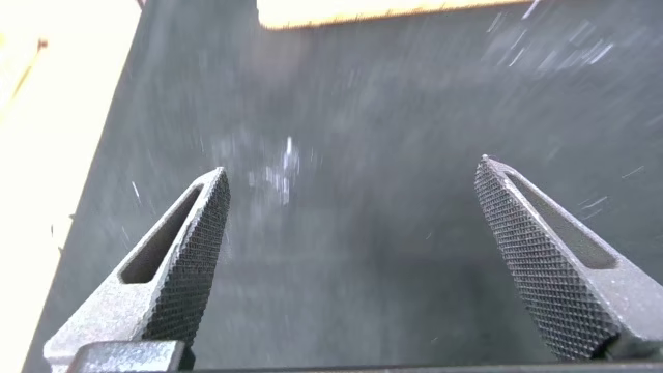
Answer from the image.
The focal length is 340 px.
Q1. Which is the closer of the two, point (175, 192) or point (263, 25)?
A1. point (175, 192)

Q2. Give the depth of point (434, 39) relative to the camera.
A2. about 14.8 in

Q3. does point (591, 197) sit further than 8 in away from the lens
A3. yes

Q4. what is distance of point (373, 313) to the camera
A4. about 9.7 in

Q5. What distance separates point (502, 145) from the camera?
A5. about 11.9 in

